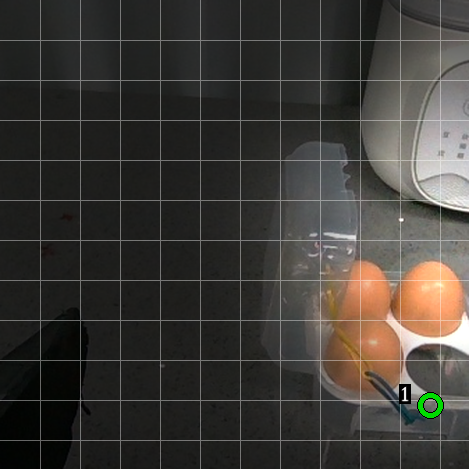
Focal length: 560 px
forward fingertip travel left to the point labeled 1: 11.6 centimetres
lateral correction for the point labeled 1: Right
